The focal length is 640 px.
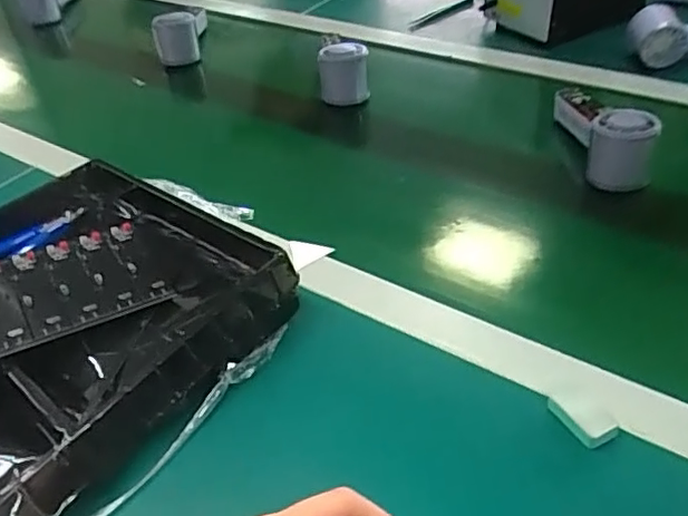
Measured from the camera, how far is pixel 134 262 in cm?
48.7

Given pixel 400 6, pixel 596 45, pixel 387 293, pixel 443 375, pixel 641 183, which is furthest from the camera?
pixel 400 6

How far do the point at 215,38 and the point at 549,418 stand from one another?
871 mm

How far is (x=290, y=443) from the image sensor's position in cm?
42.6

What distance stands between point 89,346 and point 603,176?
47.1 centimetres

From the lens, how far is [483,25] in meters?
0.933

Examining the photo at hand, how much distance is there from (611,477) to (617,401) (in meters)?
0.052

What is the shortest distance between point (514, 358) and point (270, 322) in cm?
17.7

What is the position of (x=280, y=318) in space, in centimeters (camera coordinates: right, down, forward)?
(-4.7, 4.4, 46.6)

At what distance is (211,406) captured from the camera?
16.95 inches

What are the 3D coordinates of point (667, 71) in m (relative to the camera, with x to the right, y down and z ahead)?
(0.394, -0.227, 0.782)

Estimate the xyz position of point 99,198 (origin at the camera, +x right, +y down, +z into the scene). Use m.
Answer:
(-0.231, -0.056, 0.602)

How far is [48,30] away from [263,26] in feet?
1.300

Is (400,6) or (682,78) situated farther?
(400,6)

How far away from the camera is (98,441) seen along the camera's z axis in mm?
381

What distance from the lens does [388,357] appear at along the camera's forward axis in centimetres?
45.9

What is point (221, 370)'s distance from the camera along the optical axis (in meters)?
0.434

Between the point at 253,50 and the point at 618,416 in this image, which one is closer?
the point at 618,416

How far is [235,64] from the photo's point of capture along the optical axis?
1096mm

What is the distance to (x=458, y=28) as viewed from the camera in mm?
944

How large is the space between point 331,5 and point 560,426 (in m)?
0.838

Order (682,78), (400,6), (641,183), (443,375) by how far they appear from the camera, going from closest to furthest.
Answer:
1. (443,375)
2. (641,183)
3. (682,78)
4. (400,6)

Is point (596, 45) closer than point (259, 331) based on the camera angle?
No
